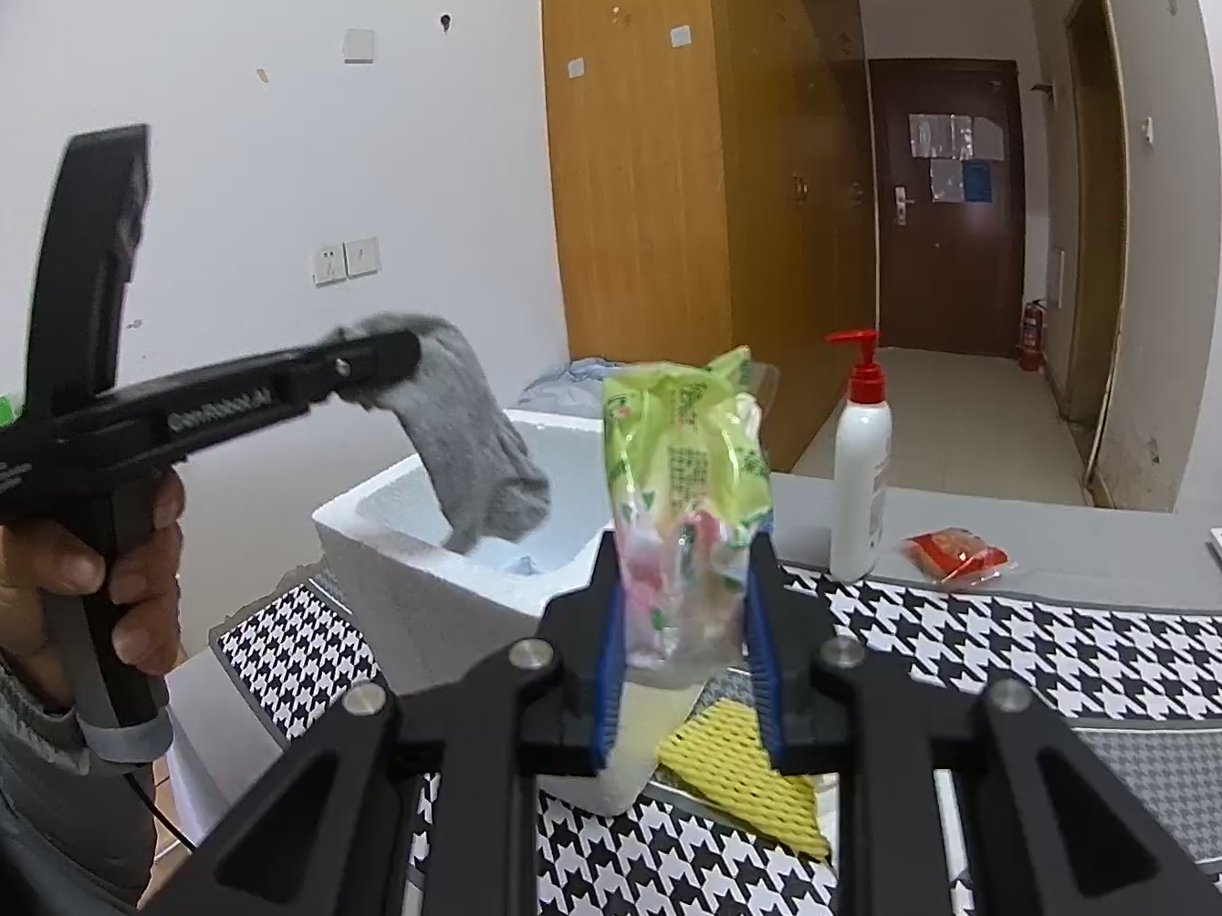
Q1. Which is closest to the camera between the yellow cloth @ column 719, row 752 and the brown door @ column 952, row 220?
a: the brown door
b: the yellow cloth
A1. b

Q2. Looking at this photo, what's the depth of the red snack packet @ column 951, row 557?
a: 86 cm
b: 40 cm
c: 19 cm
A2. b

